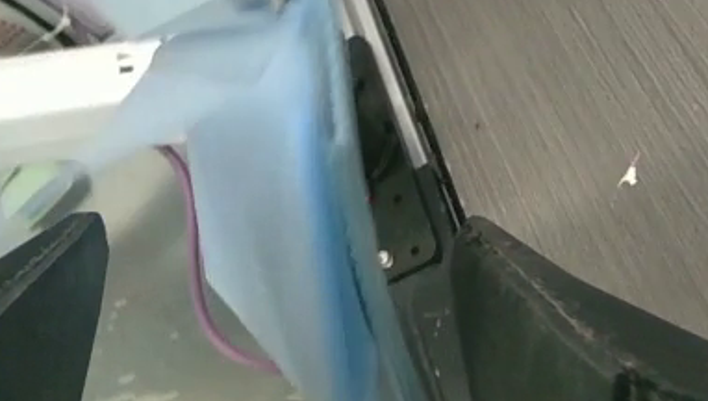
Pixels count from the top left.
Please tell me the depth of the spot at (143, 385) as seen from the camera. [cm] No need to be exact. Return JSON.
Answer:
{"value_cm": 60}
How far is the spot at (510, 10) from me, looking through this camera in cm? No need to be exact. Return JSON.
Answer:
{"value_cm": 56}
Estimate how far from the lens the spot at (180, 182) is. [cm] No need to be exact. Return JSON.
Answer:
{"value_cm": 66}
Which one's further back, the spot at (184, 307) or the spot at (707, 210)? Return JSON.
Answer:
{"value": "spot at (184, 307)"}
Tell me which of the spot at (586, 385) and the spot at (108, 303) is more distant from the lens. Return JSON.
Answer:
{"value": "spot at (108, 303)"}
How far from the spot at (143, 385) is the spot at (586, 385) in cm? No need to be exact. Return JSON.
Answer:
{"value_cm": 56}
